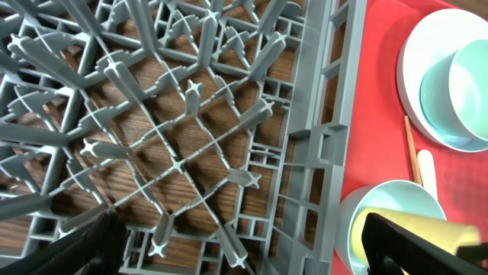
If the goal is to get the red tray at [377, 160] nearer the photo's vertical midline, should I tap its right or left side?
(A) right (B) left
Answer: A
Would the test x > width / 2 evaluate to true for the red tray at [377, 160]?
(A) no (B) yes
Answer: B
